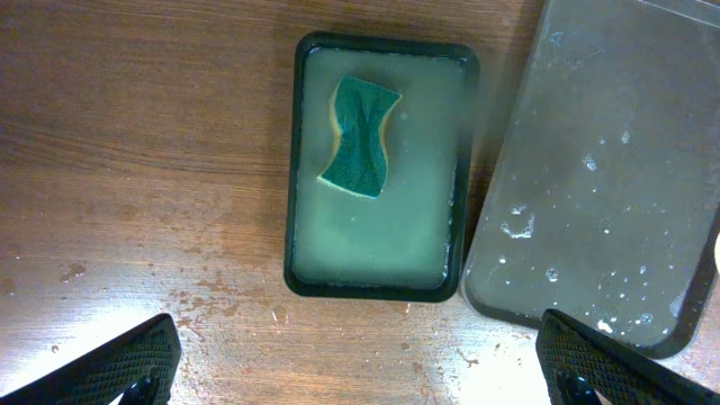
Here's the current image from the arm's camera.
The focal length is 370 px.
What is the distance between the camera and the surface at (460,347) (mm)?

438 mm.

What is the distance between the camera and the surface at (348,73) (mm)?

401 mm.

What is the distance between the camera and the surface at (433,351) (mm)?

437 mm.

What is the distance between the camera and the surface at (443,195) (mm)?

420 mm.

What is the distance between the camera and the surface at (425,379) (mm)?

439 mm.

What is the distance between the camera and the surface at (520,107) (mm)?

418 mm.

